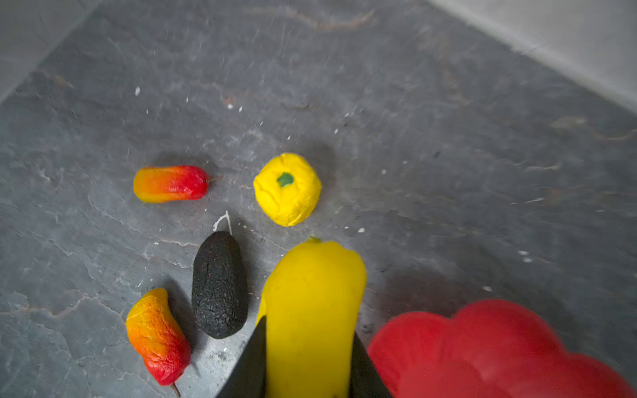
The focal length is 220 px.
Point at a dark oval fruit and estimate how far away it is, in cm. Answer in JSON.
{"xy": [220, 281], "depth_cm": 21.1}
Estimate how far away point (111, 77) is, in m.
0.299
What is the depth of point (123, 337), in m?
0.239
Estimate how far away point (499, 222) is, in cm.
24.4
